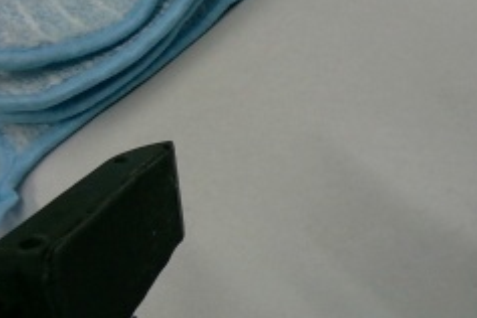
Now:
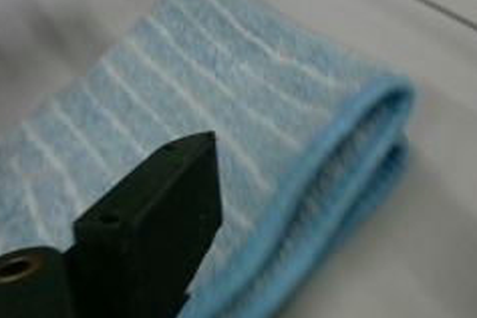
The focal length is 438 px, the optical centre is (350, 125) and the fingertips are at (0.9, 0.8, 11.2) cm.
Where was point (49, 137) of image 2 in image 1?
out of view
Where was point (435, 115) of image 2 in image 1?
out of view
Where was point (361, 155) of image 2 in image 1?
out of view
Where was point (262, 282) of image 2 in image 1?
[147, 26]
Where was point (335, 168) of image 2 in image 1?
out of view
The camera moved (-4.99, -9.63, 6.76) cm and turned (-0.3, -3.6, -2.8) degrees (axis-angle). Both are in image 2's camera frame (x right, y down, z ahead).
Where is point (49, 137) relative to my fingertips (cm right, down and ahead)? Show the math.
Match in image 1: out of view, so can't triangulate
Depth by eye ~ 19.7 cm
Right of the camera ~ -13.7 cm
Down from the camera ~ 0.5 cm
From the fingertips = (right, down, depth) - fingertips = (-13.7, 0.5, 19.7) - (0.9, 0.8, 11.2) = (-14.6, -0.3, 8.5) cm
Between the fingers? no
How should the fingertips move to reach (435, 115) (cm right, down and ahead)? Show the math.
Match in image 1: out of view, so can't triangulate
Depth by eye ~ 17.3 cm
Right of the camera = (x - centre x) * depth / focal length = (435 - 350) * 17.3 / 438 = 3.4 cm
Down from the camera = (y - centre y) * depth / focal length = (115 - 125) * 17.3 / 438 = -0.4 cm
From the fingertips = (right, down, depth) - fingertips = (3.4, -0.4, 17.3) - (0.9, 0.8, 11.2) = (2.5, -1.2, 6.1) cm
Between the fingers? no
